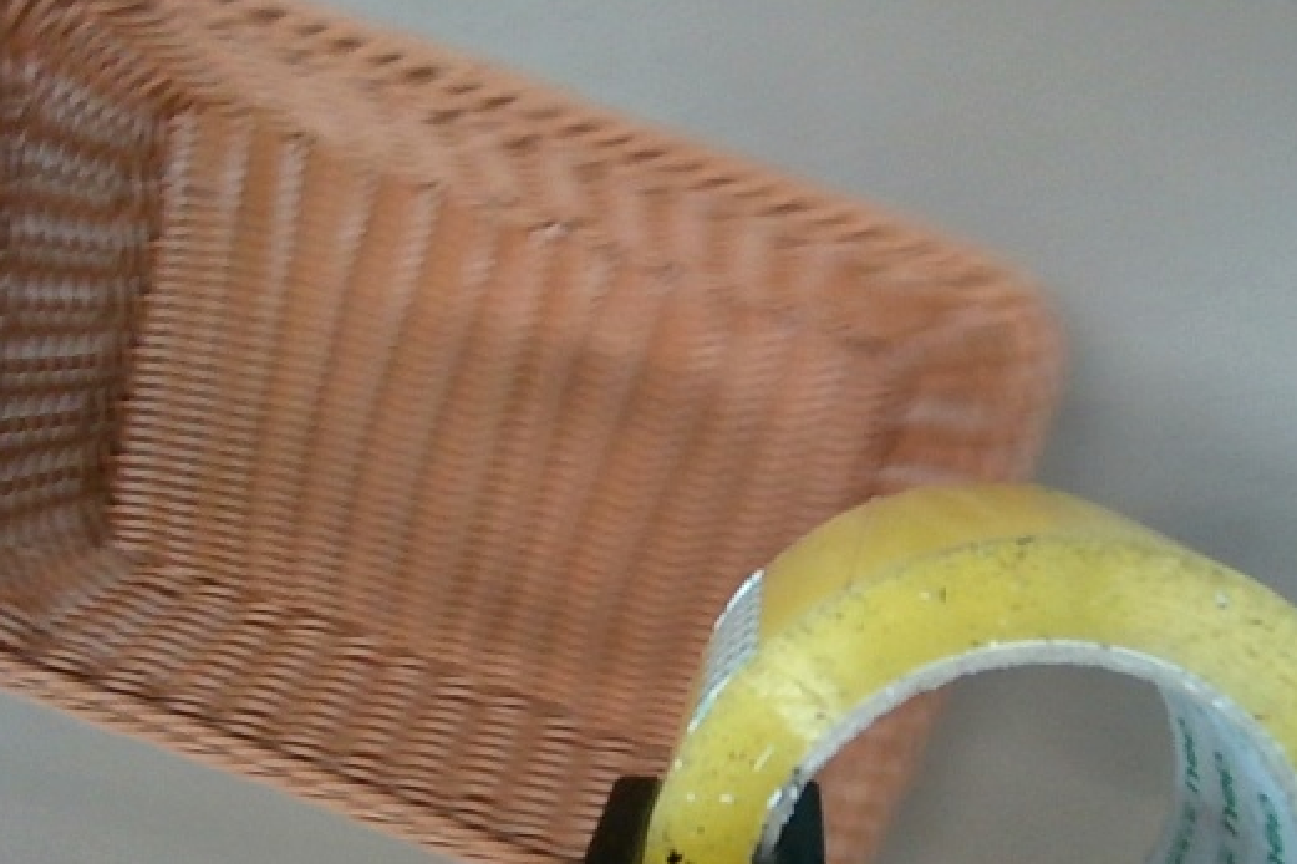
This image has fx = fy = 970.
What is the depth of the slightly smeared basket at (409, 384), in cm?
31.9
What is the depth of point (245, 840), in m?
0.402
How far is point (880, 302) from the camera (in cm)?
30.2
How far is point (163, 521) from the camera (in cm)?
36.8
